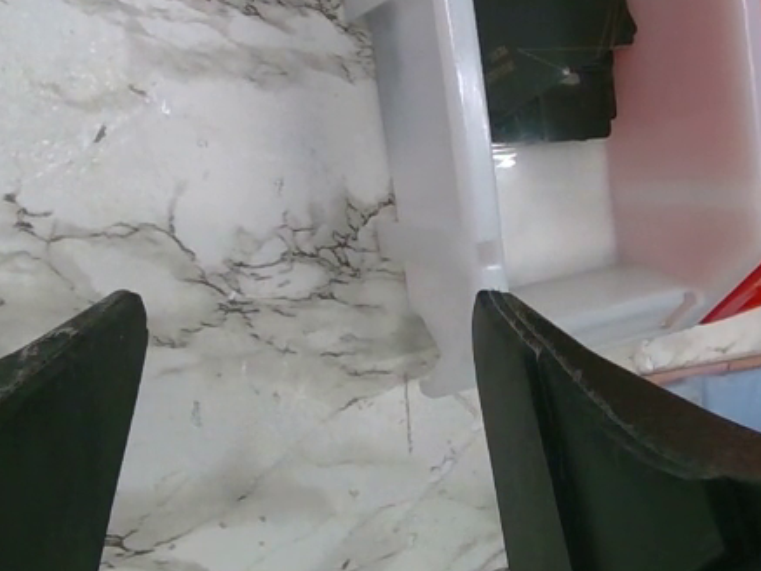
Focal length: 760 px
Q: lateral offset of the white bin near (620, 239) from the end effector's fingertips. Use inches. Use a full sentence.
Lining my fingers up with the white bin near (620, 239) takes a sideways move of 4.9 inches to the right.
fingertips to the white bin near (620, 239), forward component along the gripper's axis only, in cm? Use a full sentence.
To be level with the white bin near (620, 239), the gripper must still advance 11.4 centimetres.
